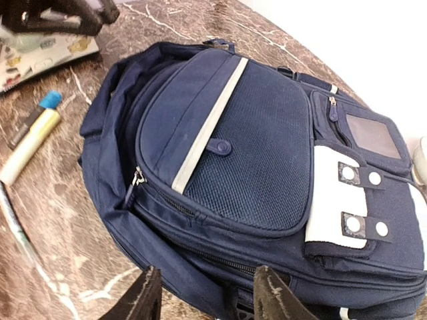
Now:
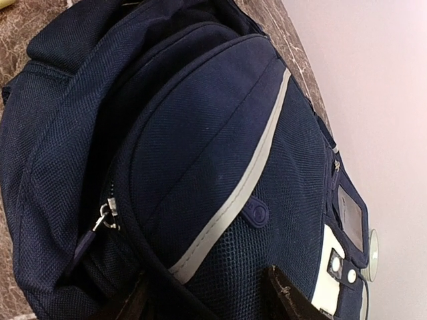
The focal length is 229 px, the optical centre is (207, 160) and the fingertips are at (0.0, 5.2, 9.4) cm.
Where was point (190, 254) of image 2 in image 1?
[179, 177]
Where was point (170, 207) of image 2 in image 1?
[164, 160]
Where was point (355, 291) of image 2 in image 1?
[387, 190]
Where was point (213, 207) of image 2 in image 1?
[185, 152]
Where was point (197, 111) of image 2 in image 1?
[166, 113]
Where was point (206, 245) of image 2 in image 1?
[188, 171]
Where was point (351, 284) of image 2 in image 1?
[377, 185]
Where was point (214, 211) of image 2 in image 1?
[186, 153]
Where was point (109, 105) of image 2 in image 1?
[124, 135]
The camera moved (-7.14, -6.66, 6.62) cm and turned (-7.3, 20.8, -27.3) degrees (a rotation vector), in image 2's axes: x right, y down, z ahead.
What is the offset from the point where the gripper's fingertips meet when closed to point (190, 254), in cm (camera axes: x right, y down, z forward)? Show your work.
Match in image 1: (179, 177)
Lens distortion: small
Without the rotation = (179, 177) rotated by (7.3, -20.8, 27.3) degrees = (91, 111)
Shift in y = 111 − 254 = -143 px
Pixels from centre = 111 − 160 = -49 px
Depth = (focal length × move down − pixels from centre × move ahead) ÷ shift = (229 × (-6.66) − (-49) × 6.62) ÷ (-143) = (-1525.14 − (-324.38)) ÷ (-143) = -1200.76 ÷ (-143) = 8.4 cm
Right of the camera ≈ -0.7 cm
Down from the camera ≈ 3.7 cm
From the fingertips = (right, down, depth) − fingertips = (-0.7, 3.7, 8.4) − (0.0, 5.2, 9.4) = (-0.7, -1.5, -1.0) cm
Between the fingers? maybe
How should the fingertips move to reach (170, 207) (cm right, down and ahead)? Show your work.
Match in image 1: (164, 160)
Lens distortion: small
Without the rotation = (164, 160) rotated by (7.3, -20.8, 27.3) degrees = (83, 84)
Shift in y = 84 − 207 = -123 px
Pixels from centre = 84 − 160 = -76 px
Depth = (focal length × move down − pixels from centre × move ahead) ÷ shift = (229 × (-6.66) − (-76) × 6.62) ÷ (-123) = (-1525.14 − (-503.12)) ÷ (-123) = -1022.02 ÷ (-123) = 8.3 cm
Right of the camera = (x − centre x) × depth ÷ focal length = (170 − 207) × 8.3 ÷ 229 = -1.3 cm
Down from the camera = (y − centre y) × depth ÷ focal length = (207 − 160) × 8.3 ÷ 229 = 1.7 cm
From the fingertips = (right, down, depth) − fingertips = (-1.3, 1.7, 8.3) − (0.0, 5.2, 9.4) = (-1.3, -3.5, -1.1) cm
Between the fingers? no
